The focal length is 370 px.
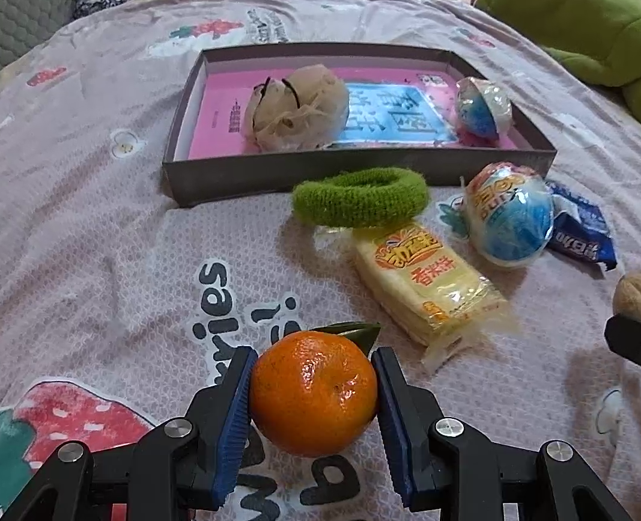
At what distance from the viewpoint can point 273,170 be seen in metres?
0.230

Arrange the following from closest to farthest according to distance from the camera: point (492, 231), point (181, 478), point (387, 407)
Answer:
point (181, 478)
point (387, 407)
point (492, 231)

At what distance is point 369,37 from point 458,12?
336 mm

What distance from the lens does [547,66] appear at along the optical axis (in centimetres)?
46.7

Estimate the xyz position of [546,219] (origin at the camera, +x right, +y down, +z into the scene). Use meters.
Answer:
(0.116, -0.021, 0.165)

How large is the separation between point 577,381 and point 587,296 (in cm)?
6.9

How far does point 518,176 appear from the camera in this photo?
177 millimetres

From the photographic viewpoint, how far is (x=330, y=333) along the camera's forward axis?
112 mm

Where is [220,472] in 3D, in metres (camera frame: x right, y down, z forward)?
(-0.021, 0.046, 0.069)

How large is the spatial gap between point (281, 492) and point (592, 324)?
188 millimetres

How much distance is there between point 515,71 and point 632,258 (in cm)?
37.0

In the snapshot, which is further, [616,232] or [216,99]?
[216,99]

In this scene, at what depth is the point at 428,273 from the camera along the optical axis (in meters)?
0.162

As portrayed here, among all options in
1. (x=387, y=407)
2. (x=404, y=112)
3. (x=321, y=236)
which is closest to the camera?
(x=387, y=407)

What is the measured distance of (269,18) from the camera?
1.709 feet

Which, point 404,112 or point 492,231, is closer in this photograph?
point 492,231

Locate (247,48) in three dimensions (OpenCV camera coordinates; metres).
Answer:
(-0.082, -0.237, 0.362)

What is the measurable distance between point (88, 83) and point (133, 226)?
1.027 feet

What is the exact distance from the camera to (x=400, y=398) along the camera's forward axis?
0.090 m

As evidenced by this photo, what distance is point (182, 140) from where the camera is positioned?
258 mm

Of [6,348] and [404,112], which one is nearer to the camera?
[6,348]

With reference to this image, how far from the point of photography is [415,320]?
5.98 inches

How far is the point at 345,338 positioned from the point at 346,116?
0.204 metres
